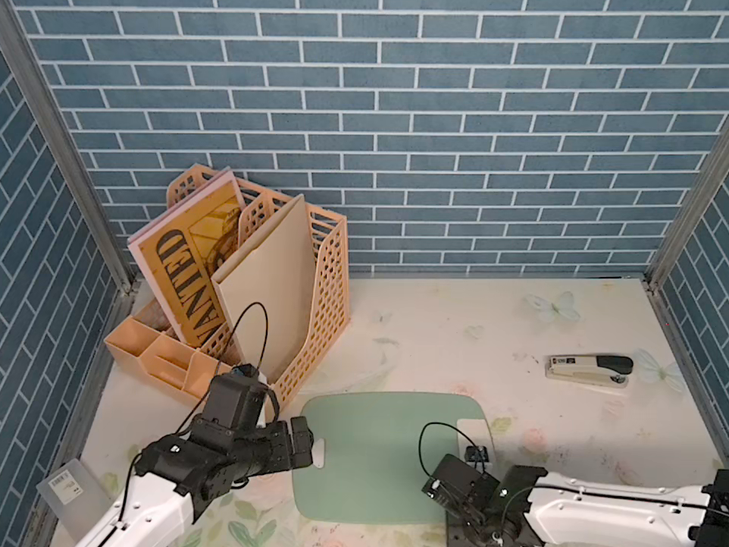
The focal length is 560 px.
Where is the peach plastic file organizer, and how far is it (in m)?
(196, 177), 1.048 m
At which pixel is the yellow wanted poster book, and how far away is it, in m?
(179, 250), 0.924 m
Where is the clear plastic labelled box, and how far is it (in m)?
(64, 491), 0.893 m
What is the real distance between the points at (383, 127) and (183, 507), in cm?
72.6
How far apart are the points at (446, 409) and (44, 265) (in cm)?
75.7
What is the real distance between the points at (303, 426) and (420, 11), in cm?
64.4
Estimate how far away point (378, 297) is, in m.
1.216
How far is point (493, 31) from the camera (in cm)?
87.0
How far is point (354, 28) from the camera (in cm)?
86.5
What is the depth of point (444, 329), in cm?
115.0
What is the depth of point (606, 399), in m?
1.044
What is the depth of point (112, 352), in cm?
101.3
